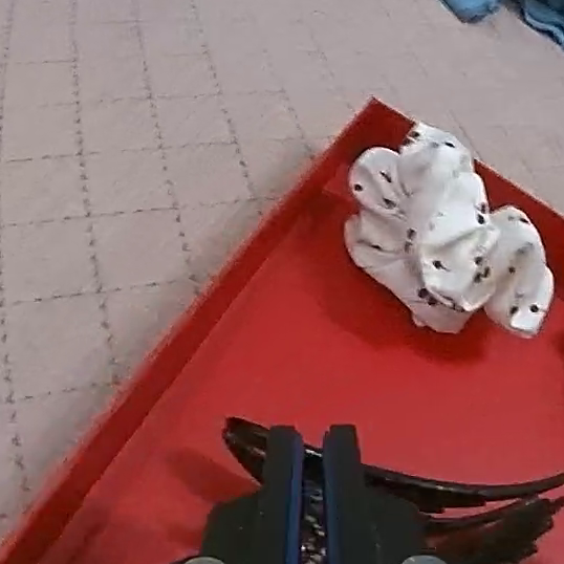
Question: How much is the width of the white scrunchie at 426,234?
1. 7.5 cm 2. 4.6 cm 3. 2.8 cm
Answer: 2

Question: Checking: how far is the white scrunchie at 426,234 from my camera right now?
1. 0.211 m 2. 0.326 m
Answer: 1

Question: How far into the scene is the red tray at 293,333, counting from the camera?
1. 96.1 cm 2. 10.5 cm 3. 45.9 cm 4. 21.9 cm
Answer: 4

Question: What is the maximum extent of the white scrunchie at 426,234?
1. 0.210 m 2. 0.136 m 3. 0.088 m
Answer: 3

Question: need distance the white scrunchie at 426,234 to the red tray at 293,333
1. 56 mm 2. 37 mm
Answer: 1

